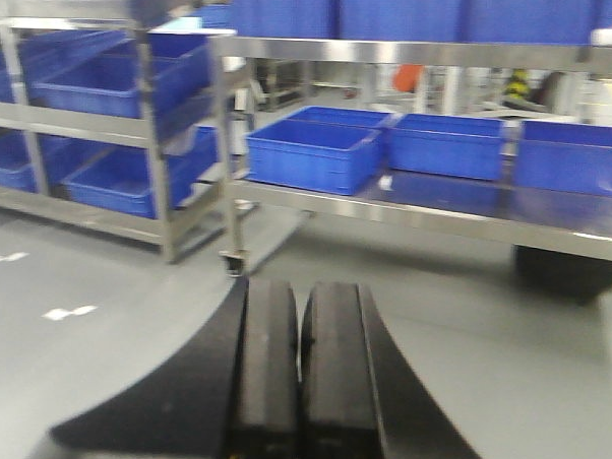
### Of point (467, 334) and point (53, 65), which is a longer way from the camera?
Point (53, 65) sits farther back.

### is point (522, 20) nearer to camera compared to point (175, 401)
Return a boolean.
False

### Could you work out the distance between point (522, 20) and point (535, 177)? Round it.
Straight line: 0.6 metres.

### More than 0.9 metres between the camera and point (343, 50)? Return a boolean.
True

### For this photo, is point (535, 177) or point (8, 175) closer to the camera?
Point (535, 177), it seems.

